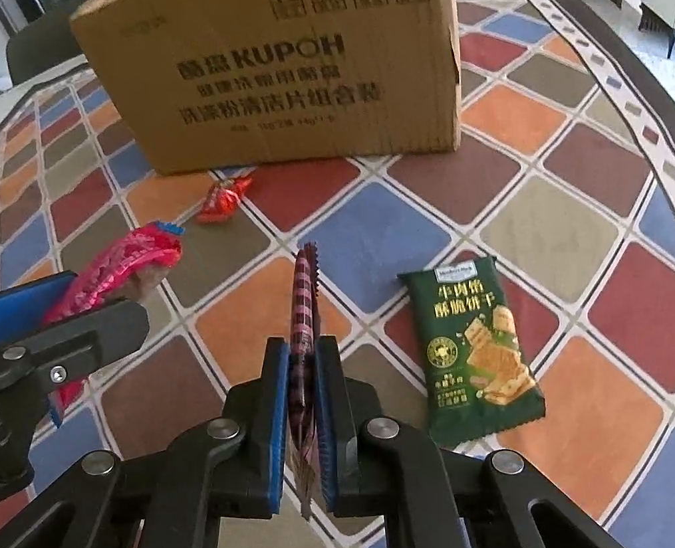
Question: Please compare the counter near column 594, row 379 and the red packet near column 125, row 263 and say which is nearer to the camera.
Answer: The red packet

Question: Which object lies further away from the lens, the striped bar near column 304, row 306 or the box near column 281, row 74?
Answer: The box

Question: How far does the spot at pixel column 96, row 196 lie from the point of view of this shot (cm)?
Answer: Approx. 31.5 centimetres

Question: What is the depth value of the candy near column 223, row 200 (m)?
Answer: Approx. 0.256 metres

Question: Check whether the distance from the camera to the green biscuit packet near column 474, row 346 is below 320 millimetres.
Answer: Yes

